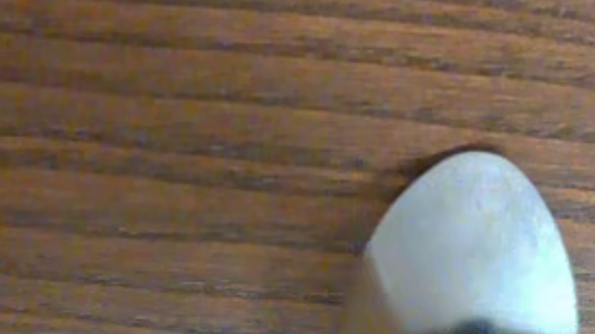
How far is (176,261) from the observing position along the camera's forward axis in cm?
9.4

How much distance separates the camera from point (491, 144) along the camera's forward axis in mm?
83

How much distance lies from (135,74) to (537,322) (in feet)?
0.19

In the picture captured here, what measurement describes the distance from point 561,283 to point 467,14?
0.113 ft

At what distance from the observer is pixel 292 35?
0.09 meters

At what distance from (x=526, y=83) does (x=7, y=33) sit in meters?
0.06

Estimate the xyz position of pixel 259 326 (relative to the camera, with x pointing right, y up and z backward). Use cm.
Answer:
(-0.5, -2.1, -9.3)

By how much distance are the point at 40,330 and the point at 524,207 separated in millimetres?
65

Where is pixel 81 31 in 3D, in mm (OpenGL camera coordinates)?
(-25, 16, -91)

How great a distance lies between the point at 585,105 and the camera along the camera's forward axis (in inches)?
3.17

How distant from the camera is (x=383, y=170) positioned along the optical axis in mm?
87

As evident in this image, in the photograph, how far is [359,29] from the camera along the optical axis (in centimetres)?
8.5

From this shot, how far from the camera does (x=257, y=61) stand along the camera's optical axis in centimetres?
8.8

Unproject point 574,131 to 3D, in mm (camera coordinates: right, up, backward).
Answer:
(33, 5, -81)

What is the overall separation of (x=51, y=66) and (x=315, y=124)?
0.106 feet

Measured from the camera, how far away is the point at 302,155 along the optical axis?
8.8 cm

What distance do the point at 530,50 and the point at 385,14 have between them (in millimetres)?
18

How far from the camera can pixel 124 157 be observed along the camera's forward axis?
93 mm
